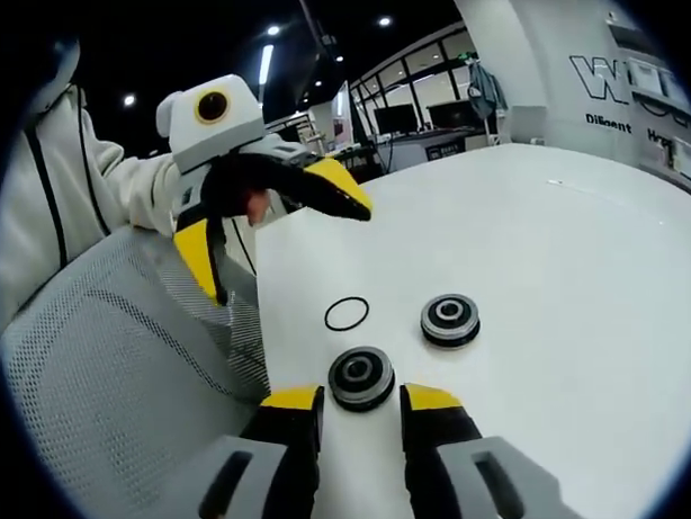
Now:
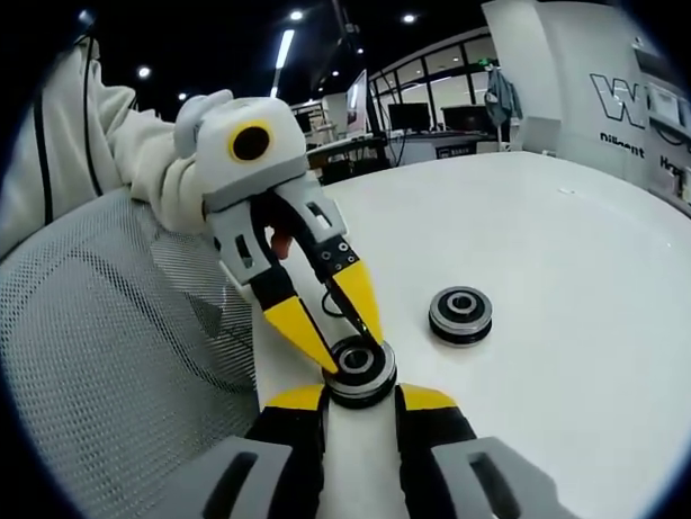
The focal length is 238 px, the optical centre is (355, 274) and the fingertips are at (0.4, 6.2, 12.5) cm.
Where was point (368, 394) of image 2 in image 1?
[369, 399]
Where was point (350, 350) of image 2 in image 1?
[352, 361]
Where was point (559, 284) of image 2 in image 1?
[548, 278]
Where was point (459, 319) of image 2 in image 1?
[448, 325]
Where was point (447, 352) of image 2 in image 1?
[440, 356]
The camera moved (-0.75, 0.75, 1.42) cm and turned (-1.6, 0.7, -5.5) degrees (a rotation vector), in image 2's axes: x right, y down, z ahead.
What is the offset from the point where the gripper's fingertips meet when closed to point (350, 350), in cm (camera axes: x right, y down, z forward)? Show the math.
In image 1: (352, 361)
Lens distortion: too large to triangulate
Depth ≈ 13.1 cm
Right of the camera ≈ -0.3 cm
Down from the camera ≈ 4.4 cm
Offset = (right, down, depth) − fingertips = (-0.3, 4.4, 13.1) − (0.4, 6.2, 12.5) = (-0.7, -1.8, 0.6) cm
Between the fingers? no
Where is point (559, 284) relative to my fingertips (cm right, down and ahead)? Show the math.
In image 1: (548, 278)
Lens distortion: too large to triangulate
Depth ≈ 15.1 cm
Right of the camera ≈ 17.9 cm
Down from the camera ≈ 0.9 cm
Offset = (right, down, depth) − fingertips = (17.9, 0.9, 15.1) − (0.4, 6.2, 12.5) = (17.5, -5.3, 2.6) cm
Between the fingers? no
